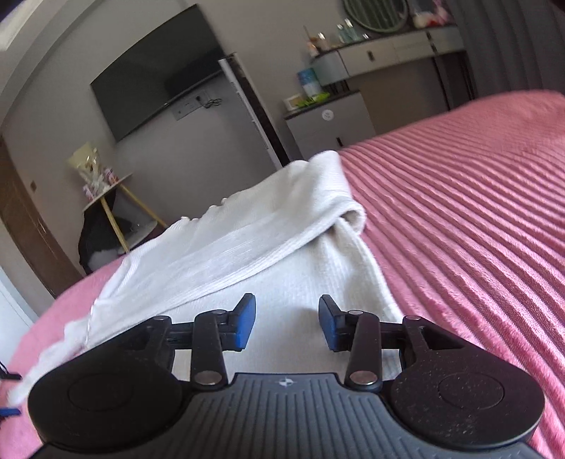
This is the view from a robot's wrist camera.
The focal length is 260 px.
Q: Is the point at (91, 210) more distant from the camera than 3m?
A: no
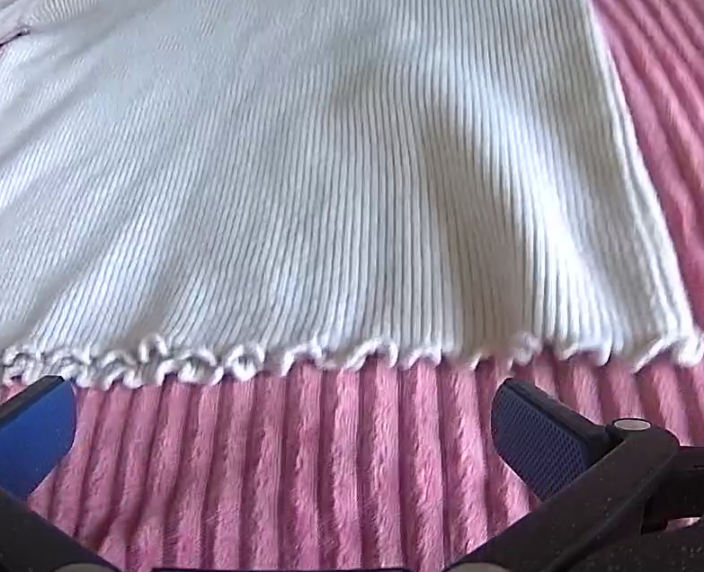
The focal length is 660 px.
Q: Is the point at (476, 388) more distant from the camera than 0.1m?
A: yes
